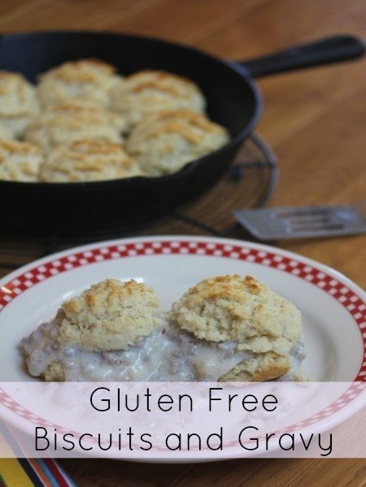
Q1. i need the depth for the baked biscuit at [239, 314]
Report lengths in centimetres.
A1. ~73.5 cm

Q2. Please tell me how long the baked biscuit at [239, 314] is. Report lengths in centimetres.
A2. ~7.2 cm

